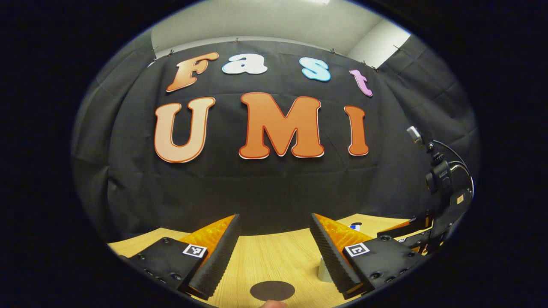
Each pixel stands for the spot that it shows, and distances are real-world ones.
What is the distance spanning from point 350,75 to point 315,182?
924 mm

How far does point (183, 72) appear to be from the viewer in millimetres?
514

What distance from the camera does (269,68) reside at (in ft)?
2.041

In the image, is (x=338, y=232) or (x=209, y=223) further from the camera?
(x=209, y=223)

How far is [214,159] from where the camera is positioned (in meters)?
0.512

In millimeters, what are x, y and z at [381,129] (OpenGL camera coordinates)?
(761, 221, -728)

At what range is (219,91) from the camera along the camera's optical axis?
0.539 m

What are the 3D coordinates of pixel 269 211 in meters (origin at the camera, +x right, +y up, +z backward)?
(-0.017, -0.274, -0.562)

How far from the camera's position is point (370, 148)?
69.5 cm

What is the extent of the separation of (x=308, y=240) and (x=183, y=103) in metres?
0.935

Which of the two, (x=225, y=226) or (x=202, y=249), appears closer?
(x=202, y=249)

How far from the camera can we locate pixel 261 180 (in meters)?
0.555

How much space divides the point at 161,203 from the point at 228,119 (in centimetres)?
55.2

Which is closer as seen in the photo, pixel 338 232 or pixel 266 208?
pixel 338 232

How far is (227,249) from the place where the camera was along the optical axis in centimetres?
8.2

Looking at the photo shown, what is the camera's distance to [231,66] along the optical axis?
0.579m

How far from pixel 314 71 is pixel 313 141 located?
0.527 metres

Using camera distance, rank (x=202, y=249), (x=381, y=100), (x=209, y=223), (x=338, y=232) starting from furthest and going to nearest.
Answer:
(x=381, y=100)
(x=209, y=223)
(x=338, y=232)
(x=202, y=249)

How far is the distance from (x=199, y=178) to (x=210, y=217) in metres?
0.203

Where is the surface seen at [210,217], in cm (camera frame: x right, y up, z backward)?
(-27.6, -30.0, -50.4)

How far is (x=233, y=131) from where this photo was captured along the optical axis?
53.4 centimetres

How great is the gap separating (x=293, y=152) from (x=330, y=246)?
51.6cm

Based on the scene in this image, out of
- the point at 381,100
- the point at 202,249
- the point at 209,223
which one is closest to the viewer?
the point at 202,249
